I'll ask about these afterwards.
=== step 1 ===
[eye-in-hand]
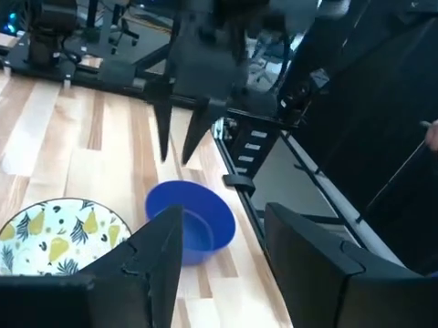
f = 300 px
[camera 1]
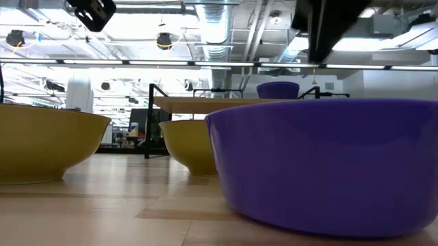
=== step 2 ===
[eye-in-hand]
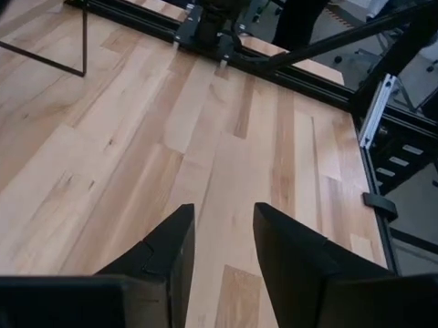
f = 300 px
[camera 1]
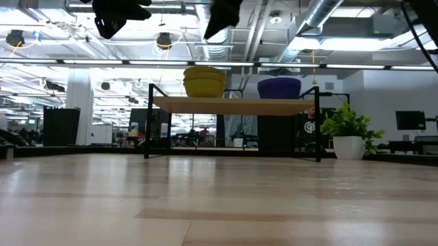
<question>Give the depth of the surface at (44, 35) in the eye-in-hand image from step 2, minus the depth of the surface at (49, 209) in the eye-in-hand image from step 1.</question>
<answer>0.22 m</answer>
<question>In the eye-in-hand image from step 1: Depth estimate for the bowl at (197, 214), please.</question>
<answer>0.43 m</answer>
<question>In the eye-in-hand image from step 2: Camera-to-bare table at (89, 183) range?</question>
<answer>0.35 m</answer>
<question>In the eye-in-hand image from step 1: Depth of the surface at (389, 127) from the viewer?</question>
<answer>2.23 m</answer>
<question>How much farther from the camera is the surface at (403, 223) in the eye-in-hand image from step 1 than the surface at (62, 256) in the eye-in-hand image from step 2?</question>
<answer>1.82 m</answer>
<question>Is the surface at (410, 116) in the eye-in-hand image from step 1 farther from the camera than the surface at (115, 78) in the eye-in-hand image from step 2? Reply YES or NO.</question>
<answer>YES</answer>
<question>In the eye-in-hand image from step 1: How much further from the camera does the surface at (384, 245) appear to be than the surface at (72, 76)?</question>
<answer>1.61 m</answer>
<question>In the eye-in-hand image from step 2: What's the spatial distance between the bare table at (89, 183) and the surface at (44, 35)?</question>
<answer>0.34 m</answer>
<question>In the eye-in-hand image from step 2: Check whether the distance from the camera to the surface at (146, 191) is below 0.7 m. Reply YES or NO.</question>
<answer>YES</answer>
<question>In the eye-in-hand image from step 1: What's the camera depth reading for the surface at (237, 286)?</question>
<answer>0.37 m</answer>
